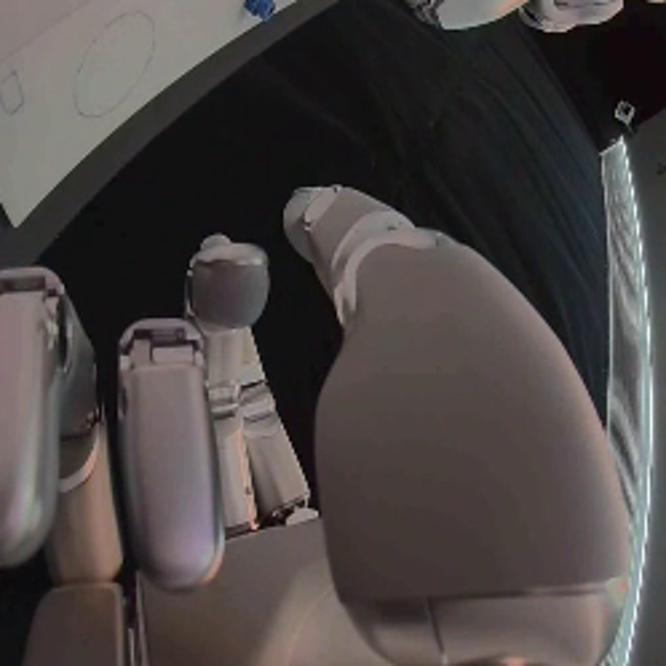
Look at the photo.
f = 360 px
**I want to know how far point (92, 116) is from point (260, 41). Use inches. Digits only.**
10.6

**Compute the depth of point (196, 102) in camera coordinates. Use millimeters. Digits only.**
342

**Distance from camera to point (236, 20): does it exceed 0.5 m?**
no

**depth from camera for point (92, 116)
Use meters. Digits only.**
0.184

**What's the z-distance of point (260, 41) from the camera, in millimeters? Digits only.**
377

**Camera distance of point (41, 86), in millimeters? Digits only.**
126

